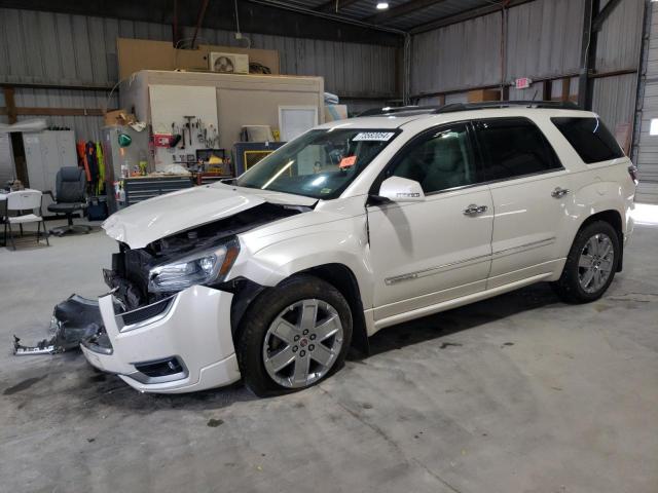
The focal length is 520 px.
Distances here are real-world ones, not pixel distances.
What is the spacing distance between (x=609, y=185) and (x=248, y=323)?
9.80 ft

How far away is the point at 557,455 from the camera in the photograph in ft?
7.21

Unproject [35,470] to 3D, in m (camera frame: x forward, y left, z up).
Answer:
(2.20, 1.25, -0.96)

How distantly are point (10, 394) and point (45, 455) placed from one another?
0.79m

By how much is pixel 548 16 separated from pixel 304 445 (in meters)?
13.0

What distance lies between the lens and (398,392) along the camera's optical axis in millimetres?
2770

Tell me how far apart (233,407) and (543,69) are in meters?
12.6

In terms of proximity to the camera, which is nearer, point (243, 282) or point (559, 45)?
point (243, 282)

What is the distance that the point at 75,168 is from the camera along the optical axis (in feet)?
30.4

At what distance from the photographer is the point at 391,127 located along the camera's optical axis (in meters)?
3.16

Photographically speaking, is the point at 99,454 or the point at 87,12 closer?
the point at 99,454

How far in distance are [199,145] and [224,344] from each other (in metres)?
7.23

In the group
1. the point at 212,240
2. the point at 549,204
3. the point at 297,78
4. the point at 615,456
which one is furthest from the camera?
the point at 297,78

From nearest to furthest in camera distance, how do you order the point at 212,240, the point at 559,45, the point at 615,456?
1. the point at 615,456
2. the point at 212,240
3. the point at 559,45

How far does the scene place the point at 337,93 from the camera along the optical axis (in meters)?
15.3

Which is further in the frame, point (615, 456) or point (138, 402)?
point (138, 402)

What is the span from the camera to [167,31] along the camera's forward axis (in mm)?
12352

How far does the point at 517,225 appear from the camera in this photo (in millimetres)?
3412

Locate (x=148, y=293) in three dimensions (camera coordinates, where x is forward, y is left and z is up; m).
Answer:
(2.78, 0.97, -0.25)

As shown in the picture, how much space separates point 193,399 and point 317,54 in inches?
533

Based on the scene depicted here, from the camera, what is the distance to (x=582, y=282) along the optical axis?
13.1ft

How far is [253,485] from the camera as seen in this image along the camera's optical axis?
2.07 metres

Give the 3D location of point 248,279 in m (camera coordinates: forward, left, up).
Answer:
(2.52, 0.39, -0.16)
